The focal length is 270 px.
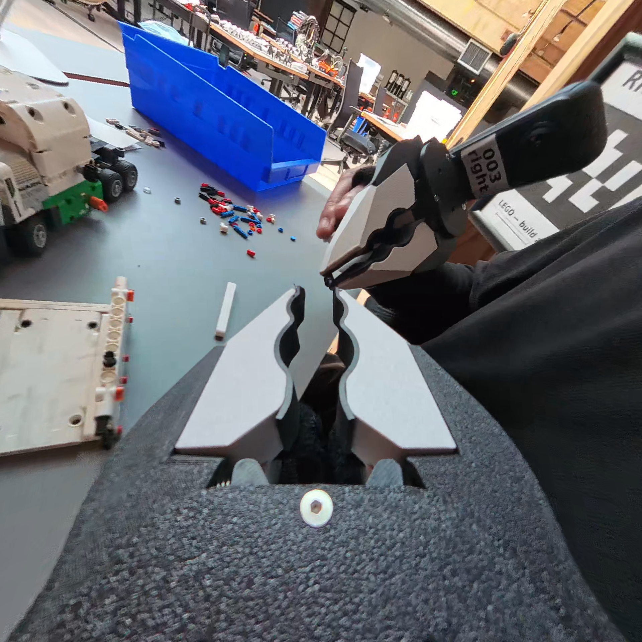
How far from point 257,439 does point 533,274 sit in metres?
0.33

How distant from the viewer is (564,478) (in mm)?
177

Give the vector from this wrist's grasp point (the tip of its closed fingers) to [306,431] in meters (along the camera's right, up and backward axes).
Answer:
(-0.011, -0.100, -0.056)

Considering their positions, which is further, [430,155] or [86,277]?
[86,277]

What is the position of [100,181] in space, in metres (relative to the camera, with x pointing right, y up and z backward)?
(-0.208, 0.132, -0.255)

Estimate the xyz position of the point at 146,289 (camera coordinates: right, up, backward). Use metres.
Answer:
(-0.156, 0.028, -0.241)

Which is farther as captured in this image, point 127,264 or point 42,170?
point 127,264

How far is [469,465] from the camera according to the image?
0.198 feet

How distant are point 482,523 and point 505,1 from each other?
26.446 feet

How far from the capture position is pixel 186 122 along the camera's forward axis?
43.7 centimetres

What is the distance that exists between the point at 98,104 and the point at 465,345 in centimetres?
63.5

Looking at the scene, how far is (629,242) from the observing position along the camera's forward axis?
216mm

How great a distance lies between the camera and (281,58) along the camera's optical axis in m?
3.00

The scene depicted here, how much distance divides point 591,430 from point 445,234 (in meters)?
0.17

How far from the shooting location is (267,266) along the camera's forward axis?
0.34 m

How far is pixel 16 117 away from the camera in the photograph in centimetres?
16.9

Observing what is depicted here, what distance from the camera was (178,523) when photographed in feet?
0.16

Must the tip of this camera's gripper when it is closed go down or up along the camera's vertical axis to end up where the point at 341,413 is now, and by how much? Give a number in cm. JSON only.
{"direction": "down", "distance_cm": 4.0}

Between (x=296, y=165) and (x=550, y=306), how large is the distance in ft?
1.45

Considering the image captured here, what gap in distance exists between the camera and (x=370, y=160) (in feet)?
11.39

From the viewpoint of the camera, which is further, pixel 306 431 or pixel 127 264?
pixel 127 264

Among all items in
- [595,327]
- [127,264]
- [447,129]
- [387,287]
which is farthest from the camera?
[447,129]

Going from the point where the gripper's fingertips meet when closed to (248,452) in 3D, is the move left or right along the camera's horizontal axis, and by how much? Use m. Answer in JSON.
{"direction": "left", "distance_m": 0.017}

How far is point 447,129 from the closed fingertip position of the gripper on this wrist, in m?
4.30

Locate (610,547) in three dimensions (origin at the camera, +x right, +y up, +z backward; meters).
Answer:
(0.160, -0.126, -0.149)

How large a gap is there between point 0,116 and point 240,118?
29.4cm

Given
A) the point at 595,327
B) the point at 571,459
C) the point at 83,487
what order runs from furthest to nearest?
the point at 595,327 > the point at 571,459 > the point at 83,487
